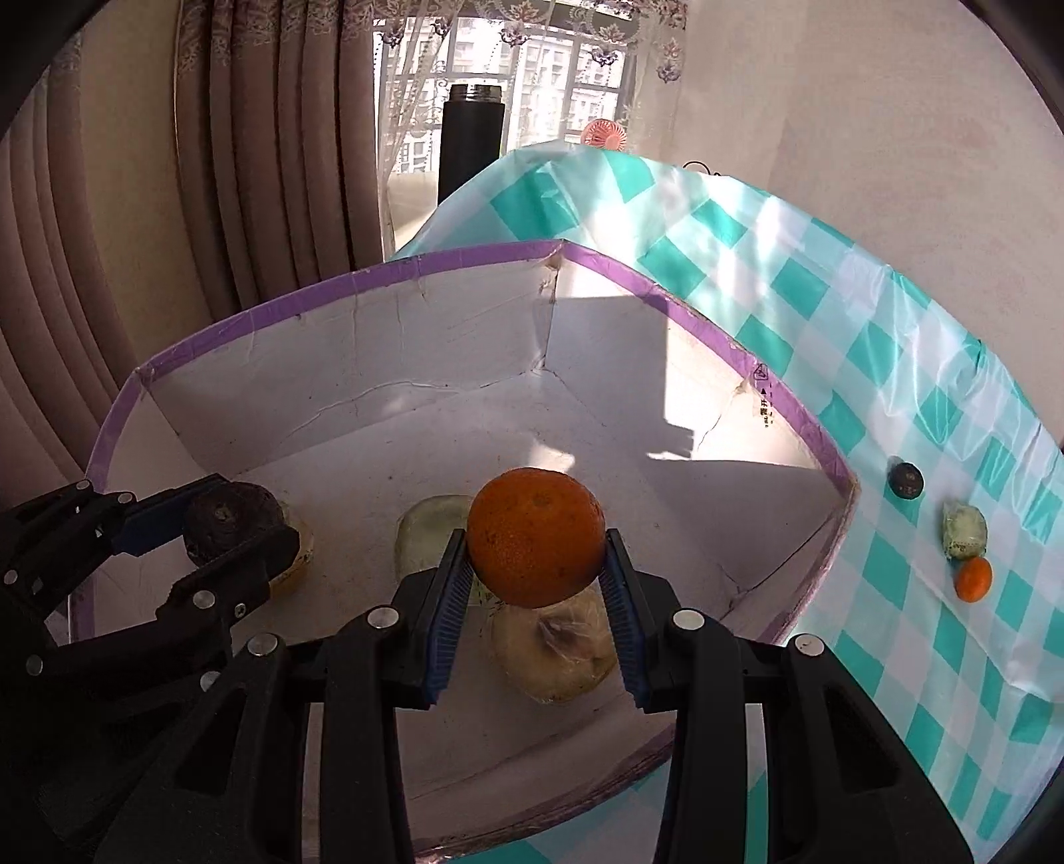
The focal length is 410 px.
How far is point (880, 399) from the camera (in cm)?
32.2
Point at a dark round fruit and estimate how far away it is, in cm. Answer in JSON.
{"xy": [223, 517], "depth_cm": 11.1}
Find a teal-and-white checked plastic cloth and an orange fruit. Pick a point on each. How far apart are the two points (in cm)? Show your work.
Teal-and-white checked plastic cloth: at (881, 412), depth ≈ 32.1 cm
Orange fruit: at (533, 529), depth ≈ 10.3 cm
Gap in the image plane ≈ 37.3 cm
Depth gap = 32.1 - 10.3 = 21.8 cm
Straight-line distance = √(gap in the image plane² + depth gap²) = √(37.3² + 21.8²) = 43.2 cm
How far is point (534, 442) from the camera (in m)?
0.285
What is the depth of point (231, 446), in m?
0.224
